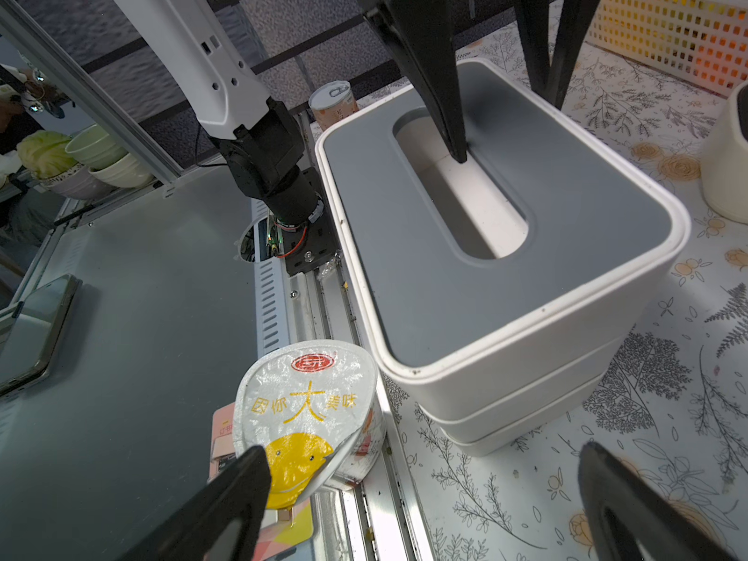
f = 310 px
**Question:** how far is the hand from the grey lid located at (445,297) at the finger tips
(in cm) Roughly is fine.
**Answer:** 5 centimeters

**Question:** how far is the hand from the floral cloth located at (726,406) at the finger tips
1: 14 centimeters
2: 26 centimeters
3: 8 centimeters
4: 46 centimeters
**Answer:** 2

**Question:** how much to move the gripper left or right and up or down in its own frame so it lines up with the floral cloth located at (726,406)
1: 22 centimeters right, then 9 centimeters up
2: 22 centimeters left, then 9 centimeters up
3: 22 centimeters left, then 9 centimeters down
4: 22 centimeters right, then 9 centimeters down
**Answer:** 4

